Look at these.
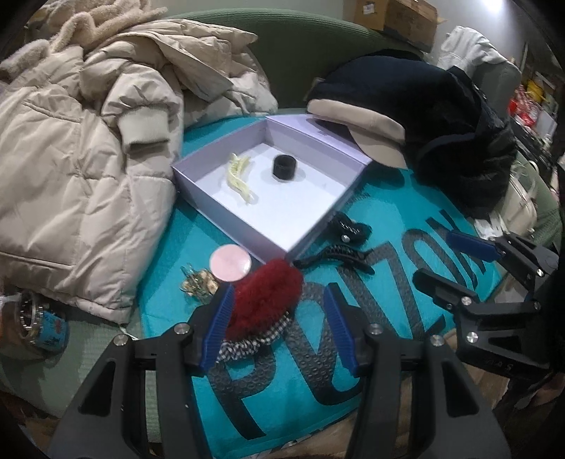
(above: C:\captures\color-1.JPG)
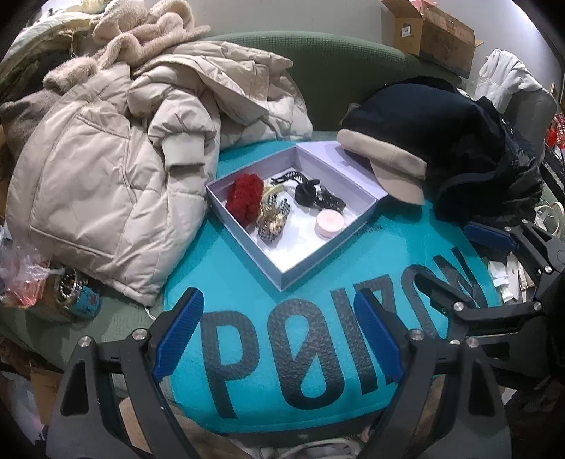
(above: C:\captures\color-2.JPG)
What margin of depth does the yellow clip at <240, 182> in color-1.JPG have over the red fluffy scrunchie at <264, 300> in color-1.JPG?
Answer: 14.4 cm
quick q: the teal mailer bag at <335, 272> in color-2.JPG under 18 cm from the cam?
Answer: no
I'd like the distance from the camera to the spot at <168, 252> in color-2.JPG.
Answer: 31.1 cm
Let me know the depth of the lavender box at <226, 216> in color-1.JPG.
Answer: 26.8 cm
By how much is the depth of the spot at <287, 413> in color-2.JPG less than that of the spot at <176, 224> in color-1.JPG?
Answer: 10.0 cm
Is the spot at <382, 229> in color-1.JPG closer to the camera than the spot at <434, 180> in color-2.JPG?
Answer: yes
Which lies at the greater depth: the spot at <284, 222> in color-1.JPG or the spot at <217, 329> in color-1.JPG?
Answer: the spot at <284, 222> in color-1.JPG
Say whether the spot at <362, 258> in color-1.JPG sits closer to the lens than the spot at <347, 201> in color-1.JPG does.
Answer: yes
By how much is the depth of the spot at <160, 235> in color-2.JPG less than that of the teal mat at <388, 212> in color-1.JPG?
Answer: 5.1 cm
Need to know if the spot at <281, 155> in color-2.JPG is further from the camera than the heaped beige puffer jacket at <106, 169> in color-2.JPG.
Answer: yes
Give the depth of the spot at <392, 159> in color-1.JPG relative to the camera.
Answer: 37.1 cm
